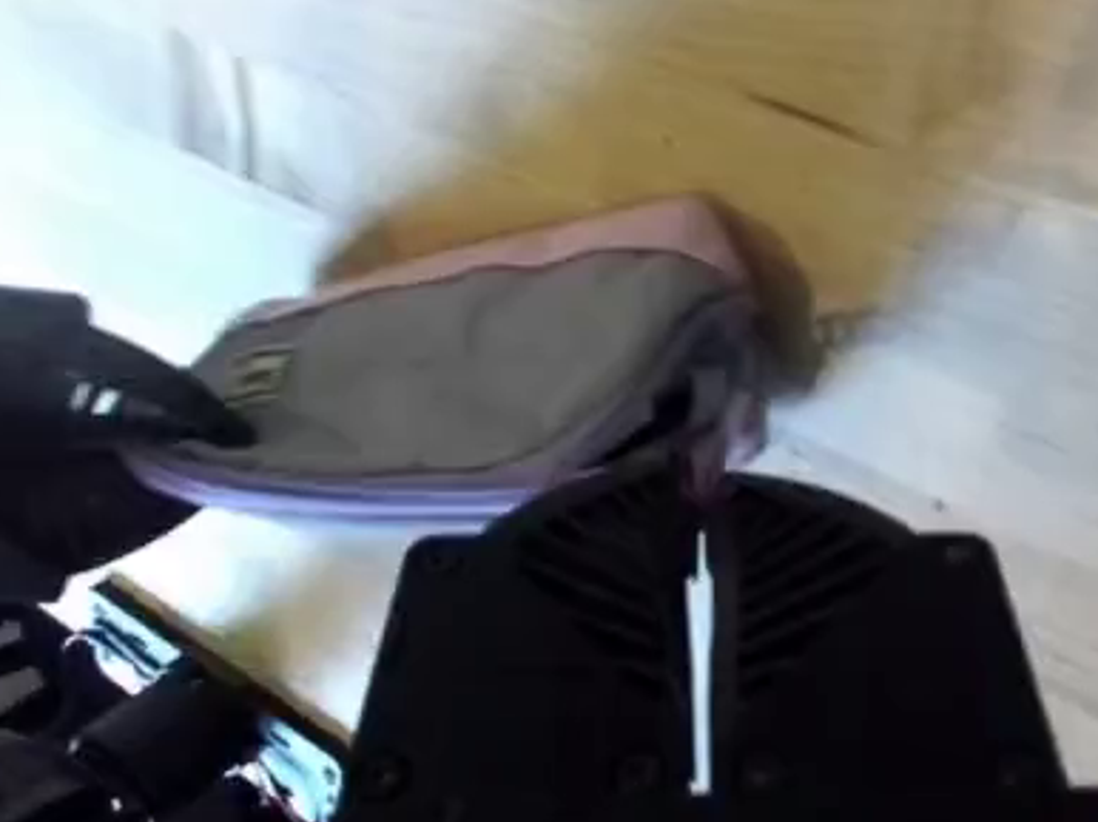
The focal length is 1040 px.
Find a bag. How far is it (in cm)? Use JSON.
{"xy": [539, 356], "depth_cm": 28.2}
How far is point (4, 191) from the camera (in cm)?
48.8
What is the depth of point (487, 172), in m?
0.34
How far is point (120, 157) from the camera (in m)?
0.43
